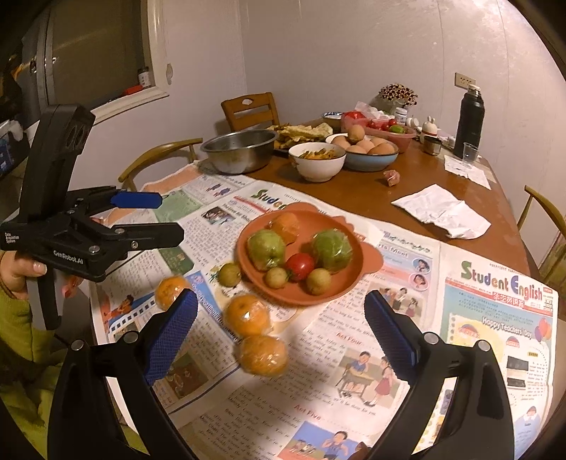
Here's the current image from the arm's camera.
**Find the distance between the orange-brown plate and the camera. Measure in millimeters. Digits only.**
222

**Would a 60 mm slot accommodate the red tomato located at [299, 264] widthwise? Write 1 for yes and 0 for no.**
1

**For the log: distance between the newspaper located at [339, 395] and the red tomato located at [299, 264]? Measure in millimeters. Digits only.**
135

